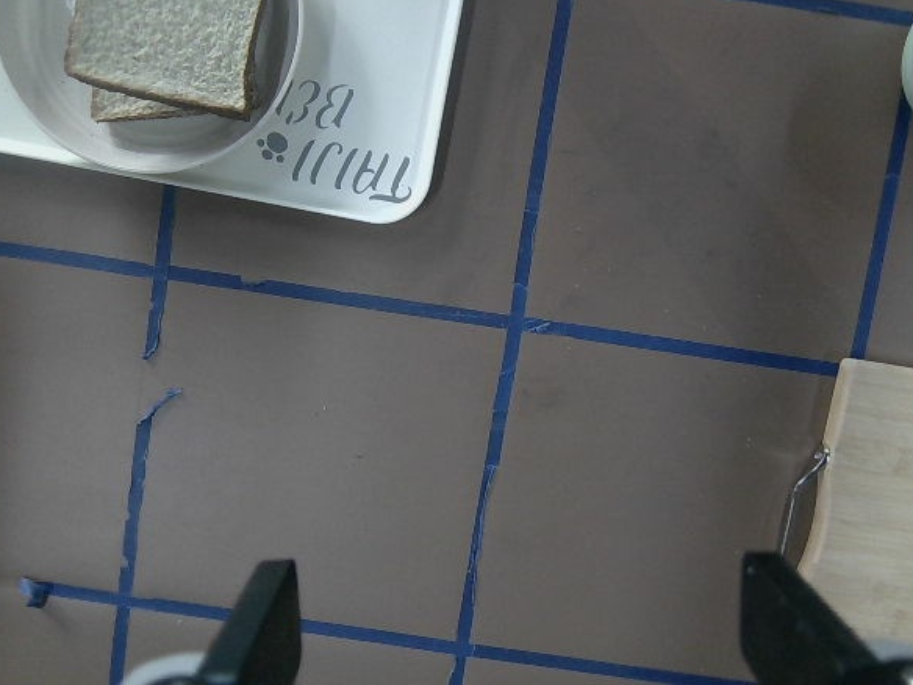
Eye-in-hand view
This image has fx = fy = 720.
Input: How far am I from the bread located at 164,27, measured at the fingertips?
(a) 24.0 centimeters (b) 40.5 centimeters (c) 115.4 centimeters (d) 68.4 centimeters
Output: b
